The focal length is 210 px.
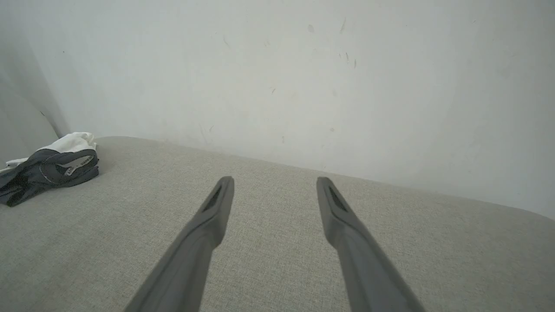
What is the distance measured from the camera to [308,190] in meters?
0.363

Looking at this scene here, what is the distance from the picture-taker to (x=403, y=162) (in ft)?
1.659

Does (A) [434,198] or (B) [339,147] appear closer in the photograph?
(A) [434,198]

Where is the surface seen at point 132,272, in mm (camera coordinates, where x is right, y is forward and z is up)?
(-155, 226, -127)

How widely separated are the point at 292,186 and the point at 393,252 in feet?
0.575

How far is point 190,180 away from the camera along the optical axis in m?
0.375

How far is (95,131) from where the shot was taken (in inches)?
33.87

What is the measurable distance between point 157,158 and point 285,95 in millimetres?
326

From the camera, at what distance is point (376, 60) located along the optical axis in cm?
42.2

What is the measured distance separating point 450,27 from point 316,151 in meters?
0.360

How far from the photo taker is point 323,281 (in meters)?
0.219

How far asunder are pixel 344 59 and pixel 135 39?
57.0 cm

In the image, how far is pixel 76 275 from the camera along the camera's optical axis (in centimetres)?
22.2

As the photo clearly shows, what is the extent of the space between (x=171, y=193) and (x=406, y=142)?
492 mm

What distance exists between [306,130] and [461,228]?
0.357 metres

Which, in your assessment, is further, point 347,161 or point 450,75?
point 347,161

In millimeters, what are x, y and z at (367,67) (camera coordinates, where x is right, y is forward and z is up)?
(187, 434, 181)

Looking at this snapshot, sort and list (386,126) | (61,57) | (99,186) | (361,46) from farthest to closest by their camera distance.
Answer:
(61,57), (386,126), (361,46), (99,186)

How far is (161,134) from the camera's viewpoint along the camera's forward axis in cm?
73.8

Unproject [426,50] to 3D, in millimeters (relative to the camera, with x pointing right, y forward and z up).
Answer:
(280, 386, 196)

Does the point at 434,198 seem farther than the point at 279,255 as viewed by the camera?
Yes

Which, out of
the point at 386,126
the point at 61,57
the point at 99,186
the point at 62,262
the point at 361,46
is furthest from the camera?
the point at 61,57

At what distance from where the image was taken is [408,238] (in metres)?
0.279
